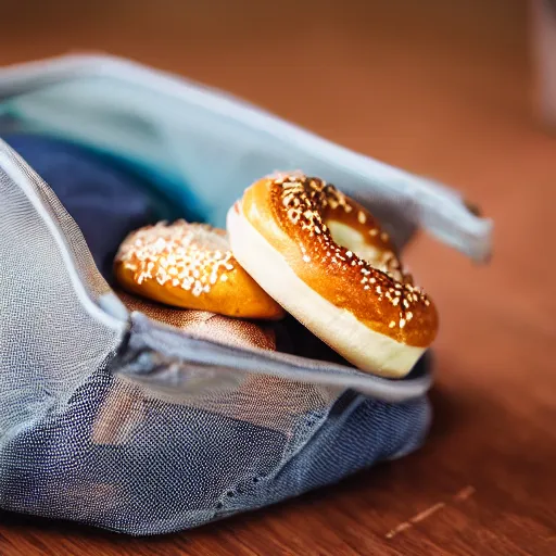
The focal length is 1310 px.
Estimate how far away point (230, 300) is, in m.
0.552
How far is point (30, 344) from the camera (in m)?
0.527
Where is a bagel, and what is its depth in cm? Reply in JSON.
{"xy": [333, 270], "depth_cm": 54.0}
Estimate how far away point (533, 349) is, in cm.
71.8
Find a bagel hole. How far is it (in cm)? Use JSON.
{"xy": [353, 241], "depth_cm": 59.1}
